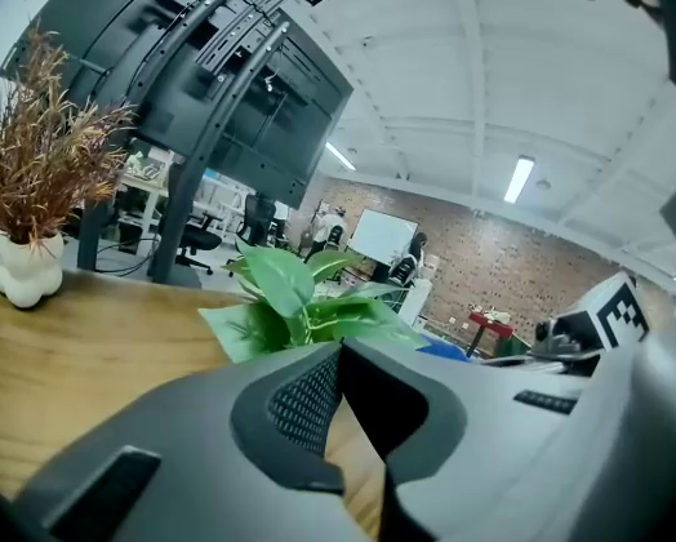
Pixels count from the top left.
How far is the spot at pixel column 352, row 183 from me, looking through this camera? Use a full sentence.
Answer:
The distance between the lens and the spot at pixel column 352, row 183 is 414 cm.
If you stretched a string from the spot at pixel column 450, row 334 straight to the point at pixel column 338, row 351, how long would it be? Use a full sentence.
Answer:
Measured point to point, the spot at pixel column 450, row 334 and the point at pixel column 338, row 351 are 356 cm apart.
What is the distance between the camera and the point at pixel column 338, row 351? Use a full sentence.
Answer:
Along the camera's viewing axis, the point at pixel column 338, row 351 is 10 cm out.
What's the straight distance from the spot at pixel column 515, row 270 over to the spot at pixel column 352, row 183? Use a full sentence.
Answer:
The spot at pixel column 352, row 183 lies at a distance from the spot at pixel column 515, row 270 of about 364 cm.
